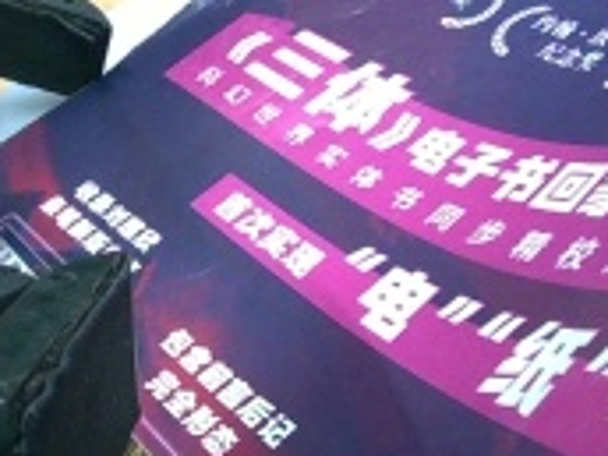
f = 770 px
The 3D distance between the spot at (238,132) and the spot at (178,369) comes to 5.0 centimeters.
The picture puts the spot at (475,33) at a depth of 14.6 centimeters.
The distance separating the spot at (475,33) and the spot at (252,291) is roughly 6.5 centimeters.
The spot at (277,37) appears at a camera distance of 16.1 centimeters.
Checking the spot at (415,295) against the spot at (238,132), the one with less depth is the spot at (415,295).
